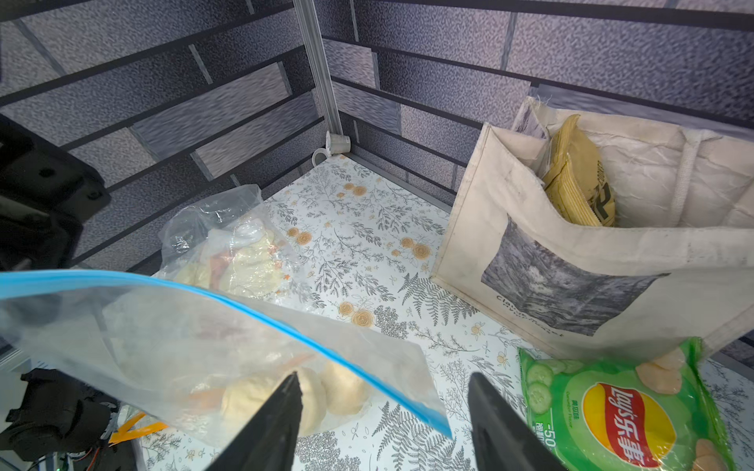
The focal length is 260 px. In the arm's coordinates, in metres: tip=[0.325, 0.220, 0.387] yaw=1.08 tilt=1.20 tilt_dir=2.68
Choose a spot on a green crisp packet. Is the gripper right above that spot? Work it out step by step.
Green crisp packet: at (624, 415)
Spot straight below the gripper: (404, 467)
Error right in the picture: about 0.246 m
Error up in the picture: about 0.035 m
Picture right, in the arm's axes = (cos(yaw), sin(yaw)) = (cos(1.08), sin(1.08)) = (0.471, 0.882)
Picture up, in the arm's axes = (-sin(yaw), cos(yaw)) = (-0.882, 0.471)
Move = error right * picture right + error up * picture up = 0.246 * (0.471, 0.882) + 0.035 * (-0.882, 0.471) = (0.085, 0.233) m
Target = tip + move = (0.325, 0.220) + (0.085, 0.233) = (0.410, 0.453) m
Distance to move = sqrt(0.085^2 + 0.233^2) = 0.248 m
Lined up (within 0.02 m)? 0.248 >= 0.02, so no
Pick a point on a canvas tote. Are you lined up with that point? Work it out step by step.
Canvas tote: at (571, 285)
Spot straight below the gripper: (404, 467)
Error right in the picture: about 0.213 m
Error up in the picture: about 0.150 m
Picture right, in the arm's axes = (cos(yaw), sin(yaw)) = (cos(1.08), sin(1.08)) = (0.471, 0.882)
Picture up, in the arm's axes = (-sin(yaw), cos(yaw)) = (-0.882, 0.471)
Move = error right * picture right + error up * picture up = 0.213 * (0.471, 0.882) + 0.150 * (-0.882, 0.471) = (-0.032, 0.259) m
Target = tip + move = (0.325, 0.220) + (-0.032, 0.259) = (0.293, 0.479) m
Distance to move = sqrt((-0.032)^2 + 0.259^2) = 0.261 m
Lined up (within 0.02 m)? 0.261 >= 0.02, so no
